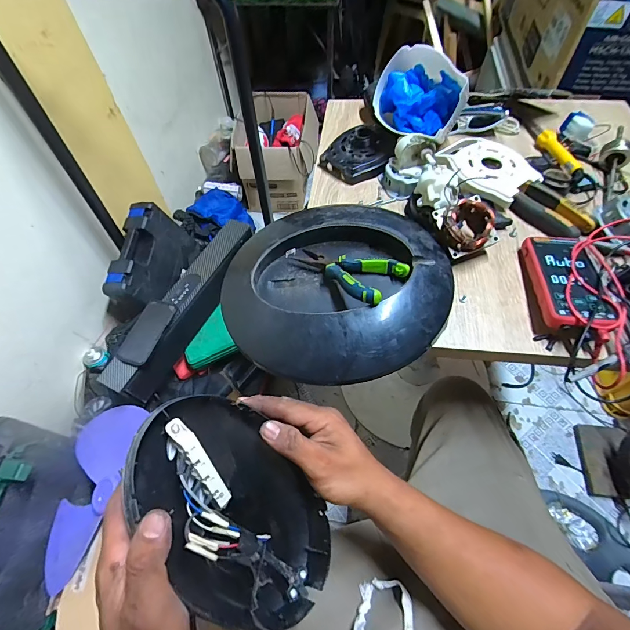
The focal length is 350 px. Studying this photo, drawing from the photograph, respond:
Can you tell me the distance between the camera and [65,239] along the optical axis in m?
0.957

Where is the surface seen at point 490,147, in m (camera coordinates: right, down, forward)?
(0.286, -0.274, 0.574)

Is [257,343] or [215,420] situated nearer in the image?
[215,420]

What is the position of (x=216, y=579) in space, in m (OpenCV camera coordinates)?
(-0.087, 0.235, 0.313)

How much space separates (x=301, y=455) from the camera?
31.7 cm

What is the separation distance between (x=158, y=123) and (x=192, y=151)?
0.292 meters

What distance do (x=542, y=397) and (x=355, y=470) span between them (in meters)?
1.084

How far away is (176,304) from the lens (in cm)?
88.0

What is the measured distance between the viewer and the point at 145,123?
1246mm

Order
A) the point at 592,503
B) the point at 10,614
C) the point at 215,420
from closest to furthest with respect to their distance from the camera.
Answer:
1. the point at 215,420
2. the point at 10,614
3. the point at 592,503

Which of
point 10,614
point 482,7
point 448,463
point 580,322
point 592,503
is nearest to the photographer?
point 580,322

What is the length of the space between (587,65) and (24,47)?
1252mm

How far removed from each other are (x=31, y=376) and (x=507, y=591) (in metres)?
1.050

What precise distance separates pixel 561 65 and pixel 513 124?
0.377 metres

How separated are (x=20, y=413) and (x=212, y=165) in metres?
1.265

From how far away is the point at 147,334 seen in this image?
33.31 inches

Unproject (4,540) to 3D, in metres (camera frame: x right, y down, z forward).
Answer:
(-0.630, 0.457, 0.715)

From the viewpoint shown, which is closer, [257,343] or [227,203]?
[257,343]

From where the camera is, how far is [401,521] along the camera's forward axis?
1.086ft

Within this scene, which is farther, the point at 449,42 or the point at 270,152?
the point at 449,42

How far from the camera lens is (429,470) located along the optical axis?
53.5 cm

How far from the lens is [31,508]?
0.756 metres

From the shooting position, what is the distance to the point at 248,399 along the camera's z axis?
335 millimetres
